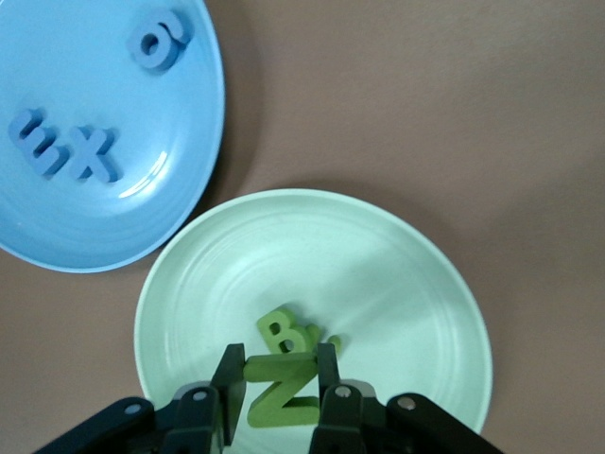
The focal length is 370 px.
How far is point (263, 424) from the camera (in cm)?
15.0
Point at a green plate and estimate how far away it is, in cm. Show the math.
Location: (328, 255)
Edges: (142, 291), (481, 316)
Size in the image = √((481 − 142)² + (316 − 291)²) = 340 px
Physical size ≈ 18.2 cm
Distance = focal length × physical size ÷ size in the image = 370 × 18.2 ÷ 340 = 19.8 cm
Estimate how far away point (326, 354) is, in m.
0.143
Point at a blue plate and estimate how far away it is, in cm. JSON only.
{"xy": [135, 127], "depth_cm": 21.7}
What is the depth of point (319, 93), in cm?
20.1
